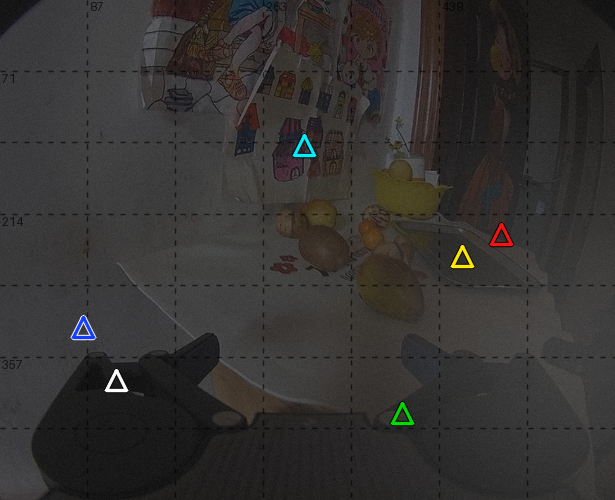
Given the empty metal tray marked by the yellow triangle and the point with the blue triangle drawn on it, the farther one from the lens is the empty metal tray marked by the yellow triangle.
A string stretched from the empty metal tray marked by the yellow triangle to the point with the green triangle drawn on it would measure 467 mm.
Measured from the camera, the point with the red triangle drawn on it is 1324 mm away.
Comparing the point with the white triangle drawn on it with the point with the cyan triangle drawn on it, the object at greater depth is the point with the cyan triangle drawn on it.
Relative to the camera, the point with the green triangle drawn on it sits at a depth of 61 mm.
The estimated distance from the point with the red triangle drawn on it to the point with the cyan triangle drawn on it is 1369 mm.
